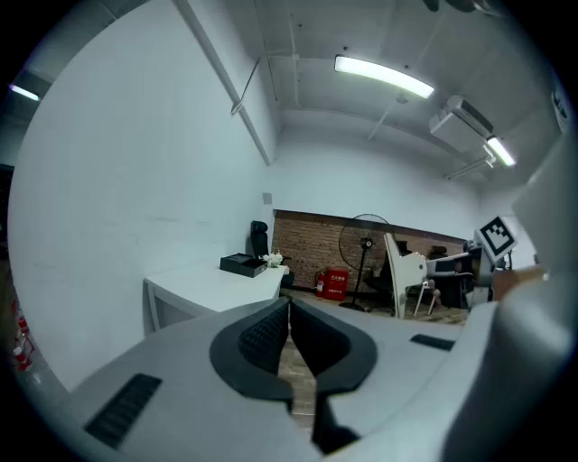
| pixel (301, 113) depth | 2.0 meters |
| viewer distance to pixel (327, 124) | 2.2 meters |
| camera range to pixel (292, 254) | 2.5 meters |
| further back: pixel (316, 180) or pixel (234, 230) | pixel (316, 180) |
